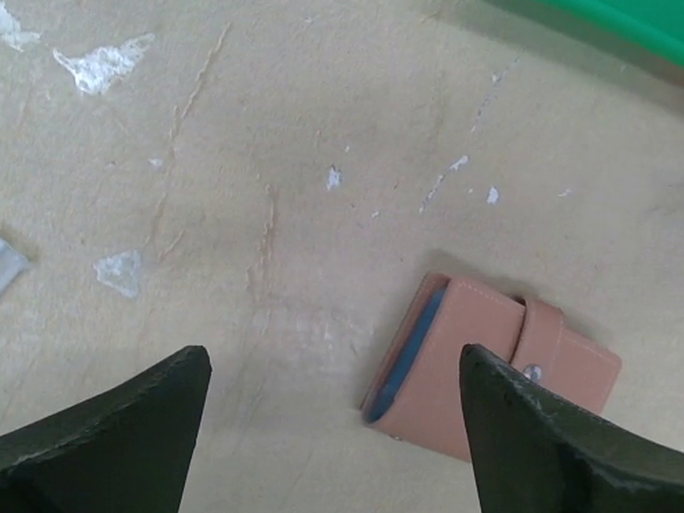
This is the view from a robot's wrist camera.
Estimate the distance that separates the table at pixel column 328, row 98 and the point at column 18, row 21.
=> 4.0 inches
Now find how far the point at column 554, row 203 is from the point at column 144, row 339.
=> 7.2 inches
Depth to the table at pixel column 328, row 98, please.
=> 7.9 inches
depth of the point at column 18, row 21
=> 6.7 inches
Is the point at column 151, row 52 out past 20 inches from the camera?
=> nope
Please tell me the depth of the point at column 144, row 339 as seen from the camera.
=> 8.0 inches
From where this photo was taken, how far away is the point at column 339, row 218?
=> 8.3 inches
